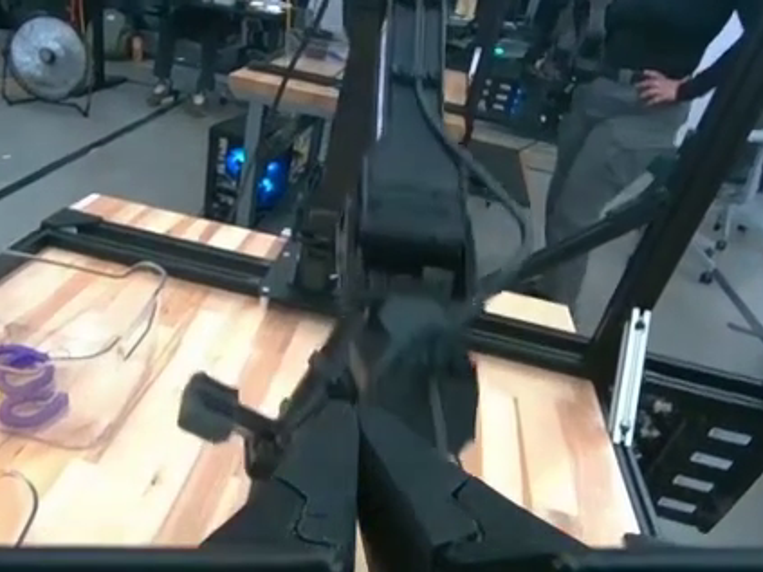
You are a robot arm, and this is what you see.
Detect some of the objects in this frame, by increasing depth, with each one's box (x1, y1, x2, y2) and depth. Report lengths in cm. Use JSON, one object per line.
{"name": "black computer tower", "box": [202, 114, 319, 227], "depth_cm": 286.7}
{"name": "silver fan", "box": [5, 14, 90, 101], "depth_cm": 382.3}

